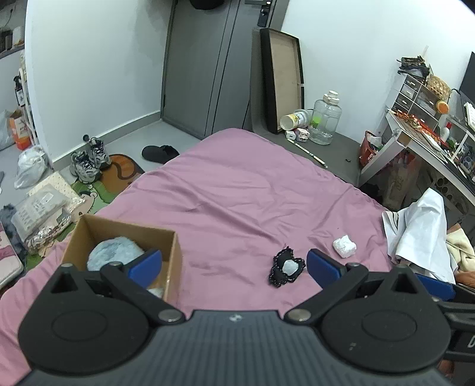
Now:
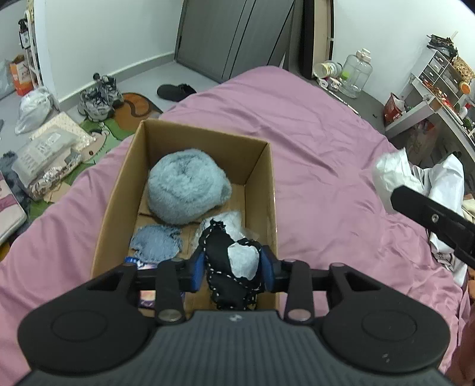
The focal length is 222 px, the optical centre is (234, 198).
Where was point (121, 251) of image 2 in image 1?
hidden
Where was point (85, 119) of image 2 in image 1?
[76, 180]
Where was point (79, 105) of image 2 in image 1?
[70, 166]
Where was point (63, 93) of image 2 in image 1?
[56, 153]
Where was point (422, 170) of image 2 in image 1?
[395, 213]
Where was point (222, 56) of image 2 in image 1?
[203, 114]
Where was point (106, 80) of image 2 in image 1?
[94, 143]
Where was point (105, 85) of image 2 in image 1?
[93, 148]
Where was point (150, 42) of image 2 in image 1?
[135, 103]
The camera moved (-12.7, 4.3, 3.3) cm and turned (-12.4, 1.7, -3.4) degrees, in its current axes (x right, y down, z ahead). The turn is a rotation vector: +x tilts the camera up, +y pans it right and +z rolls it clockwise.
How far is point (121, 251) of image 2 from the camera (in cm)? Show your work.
In image 1: hidden, so can't triangulate
Depth by eye ≈ 20.6 cm
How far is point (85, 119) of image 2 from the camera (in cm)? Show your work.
In image 1: (76, 180)
Lens distortion: too large to triangulate
Depth by eye ≈ 86.8 cm
